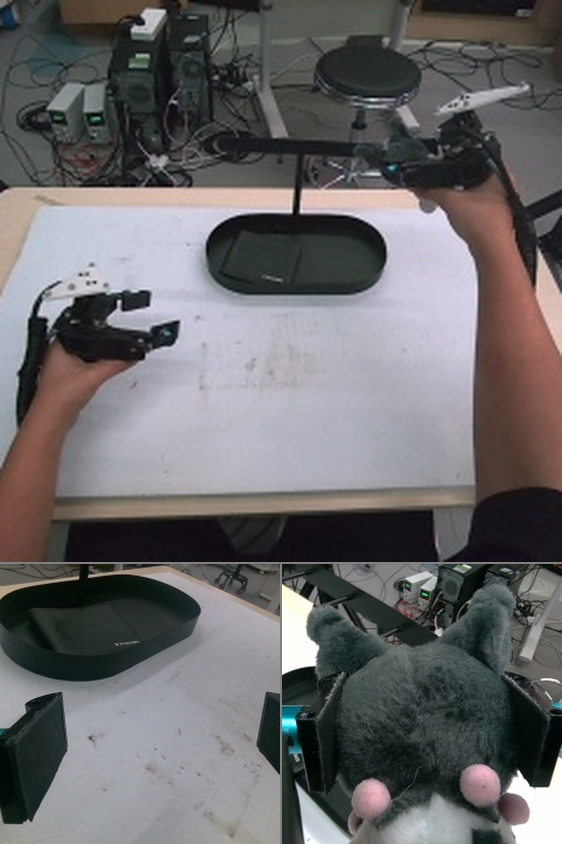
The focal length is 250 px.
(1) is pixel [500, 597] further away than 200 millimeters from cam
Reply YES or NO.
Solution: NO.
(2) how far away is the grey plush toy at [422, 709] from the camera in this shot
I need it in millimeters.
Solution: ~83 millimeters.
(3) Tell me if pixel [372, 674] is beyond 200 millimeters from the camera. Reply YES or NO.
Solution: NO.
(4) Camera distance of pixel [388, 806]? I need it in millimeters.
Solution: ~74 millimeters.
